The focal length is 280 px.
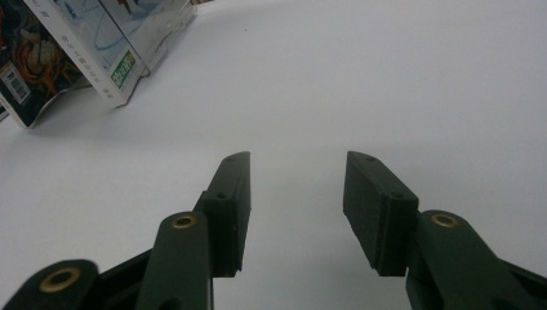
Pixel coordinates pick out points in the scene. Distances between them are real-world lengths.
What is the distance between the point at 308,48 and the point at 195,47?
0.455ft

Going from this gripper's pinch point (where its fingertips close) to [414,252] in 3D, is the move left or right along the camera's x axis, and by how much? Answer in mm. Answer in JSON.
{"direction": "right", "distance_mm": 26}

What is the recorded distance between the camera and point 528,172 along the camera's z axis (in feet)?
0.394

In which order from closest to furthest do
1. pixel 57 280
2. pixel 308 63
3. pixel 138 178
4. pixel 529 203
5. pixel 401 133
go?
1. pixel 57 280
2. pixel 529 203
3. pixel 401 133
4. pixel 138 178
5. pixel 308 63

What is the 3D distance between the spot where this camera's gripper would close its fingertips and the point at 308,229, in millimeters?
38

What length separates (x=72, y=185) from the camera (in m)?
0.215

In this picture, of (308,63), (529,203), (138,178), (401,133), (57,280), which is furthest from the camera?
(308,63)

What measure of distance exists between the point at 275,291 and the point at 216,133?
11.8 cm

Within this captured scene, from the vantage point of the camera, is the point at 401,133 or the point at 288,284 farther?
the point at 401,133

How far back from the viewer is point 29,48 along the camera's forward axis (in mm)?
282

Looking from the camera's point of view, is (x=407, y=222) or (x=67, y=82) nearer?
(x=407, y=222)

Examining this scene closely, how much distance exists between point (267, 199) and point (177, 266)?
99 mm

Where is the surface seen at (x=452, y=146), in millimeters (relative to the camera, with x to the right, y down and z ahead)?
(89, -5, 139)

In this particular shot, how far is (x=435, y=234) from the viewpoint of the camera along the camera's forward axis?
63mm

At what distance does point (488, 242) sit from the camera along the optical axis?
109 millimetres

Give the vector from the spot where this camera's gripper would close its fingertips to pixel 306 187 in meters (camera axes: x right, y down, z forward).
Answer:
(0.009, 0.011, 0.038)

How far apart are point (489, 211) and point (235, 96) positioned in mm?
177

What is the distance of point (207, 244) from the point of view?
0.061 metres

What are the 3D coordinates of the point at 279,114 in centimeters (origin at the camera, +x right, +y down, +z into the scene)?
(0.4, -2.9, 19.5)

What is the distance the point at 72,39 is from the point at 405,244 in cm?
26.8

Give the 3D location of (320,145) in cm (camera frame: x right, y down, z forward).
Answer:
(2.8, -0.6, 16.6)

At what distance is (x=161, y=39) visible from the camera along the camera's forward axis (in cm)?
32.2

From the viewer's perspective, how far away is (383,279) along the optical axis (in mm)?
112

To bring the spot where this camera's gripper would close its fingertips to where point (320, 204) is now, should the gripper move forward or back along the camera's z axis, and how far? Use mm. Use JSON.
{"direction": "forward", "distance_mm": 29}

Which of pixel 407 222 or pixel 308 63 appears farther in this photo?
pixel 308 63

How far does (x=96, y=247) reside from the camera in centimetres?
16.9

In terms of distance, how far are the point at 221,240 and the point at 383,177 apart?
0.160ft
